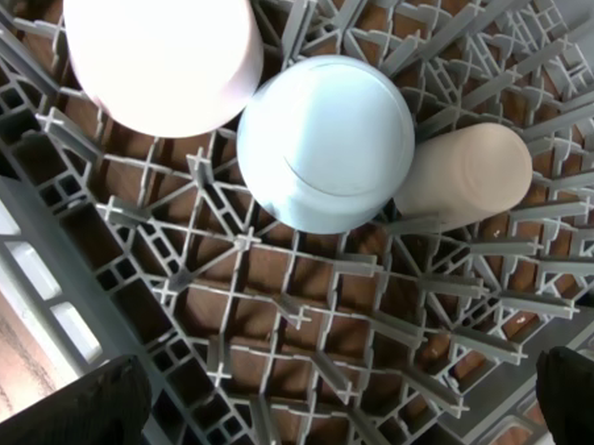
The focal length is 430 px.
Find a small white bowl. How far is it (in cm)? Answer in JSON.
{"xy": [325, 137], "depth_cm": 25.3}
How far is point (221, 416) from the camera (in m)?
0.312
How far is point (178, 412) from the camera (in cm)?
30.1
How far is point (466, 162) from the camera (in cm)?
26.5
